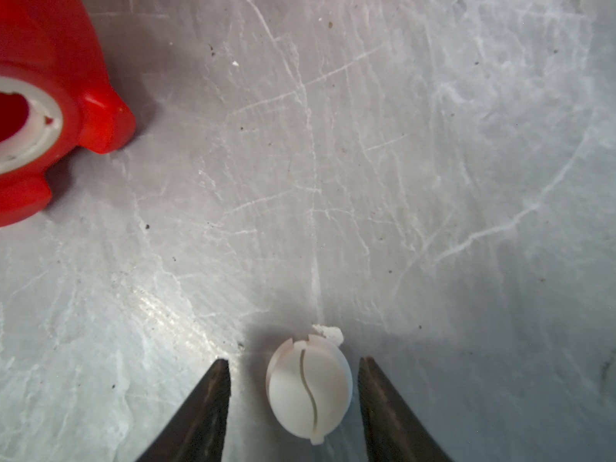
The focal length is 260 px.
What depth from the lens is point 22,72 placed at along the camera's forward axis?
0.074m

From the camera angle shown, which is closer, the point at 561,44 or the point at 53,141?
the point at 53,141

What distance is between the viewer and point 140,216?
0.119m

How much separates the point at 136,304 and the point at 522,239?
171 mm

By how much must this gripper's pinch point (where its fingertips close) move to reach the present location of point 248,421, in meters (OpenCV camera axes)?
(-0.021, 0.025, 0.012)

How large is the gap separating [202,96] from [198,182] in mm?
41

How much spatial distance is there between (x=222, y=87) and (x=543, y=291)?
166 millimetres

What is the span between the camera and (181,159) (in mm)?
122

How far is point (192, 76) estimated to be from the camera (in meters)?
0.126

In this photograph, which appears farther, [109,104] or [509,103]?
[509,103]

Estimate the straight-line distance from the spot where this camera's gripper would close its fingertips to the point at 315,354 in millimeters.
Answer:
11

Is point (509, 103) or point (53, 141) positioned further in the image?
point (509, 103)

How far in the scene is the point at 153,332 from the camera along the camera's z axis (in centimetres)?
11.3

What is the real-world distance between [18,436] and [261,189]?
0.148m

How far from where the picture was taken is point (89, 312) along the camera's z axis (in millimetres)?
114

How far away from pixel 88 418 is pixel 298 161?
14.1 centimetres

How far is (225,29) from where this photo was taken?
0.129m

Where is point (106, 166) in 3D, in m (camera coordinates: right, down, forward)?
(-0.099, -0.030, 0.122)

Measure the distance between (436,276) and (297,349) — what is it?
2.55 inches

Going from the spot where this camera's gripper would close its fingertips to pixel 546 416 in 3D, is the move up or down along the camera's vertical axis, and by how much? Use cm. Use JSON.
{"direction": "down", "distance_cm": 1.8}

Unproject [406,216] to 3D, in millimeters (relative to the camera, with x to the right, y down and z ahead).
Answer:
(43, -6, 117)

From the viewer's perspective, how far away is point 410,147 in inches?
4.72

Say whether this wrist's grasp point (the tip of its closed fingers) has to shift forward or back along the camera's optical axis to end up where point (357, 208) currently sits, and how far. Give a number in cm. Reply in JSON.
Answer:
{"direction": "forward", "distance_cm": 2.1}

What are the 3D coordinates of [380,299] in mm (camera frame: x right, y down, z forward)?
(31, 27, 113)

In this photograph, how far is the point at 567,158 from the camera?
11.8cm
